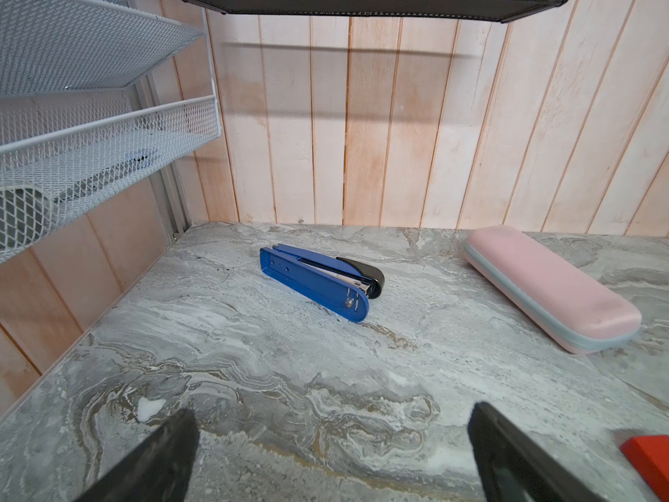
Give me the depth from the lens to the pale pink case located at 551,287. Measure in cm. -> approximately 27.2 centimetres
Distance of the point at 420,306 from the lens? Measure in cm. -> approximately 30.6 centimetres
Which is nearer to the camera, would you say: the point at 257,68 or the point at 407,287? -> the point at 407,287
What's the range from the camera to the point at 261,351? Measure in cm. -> approximately 25.7 centimetres
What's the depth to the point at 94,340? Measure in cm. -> approximately 26.6 centimetres
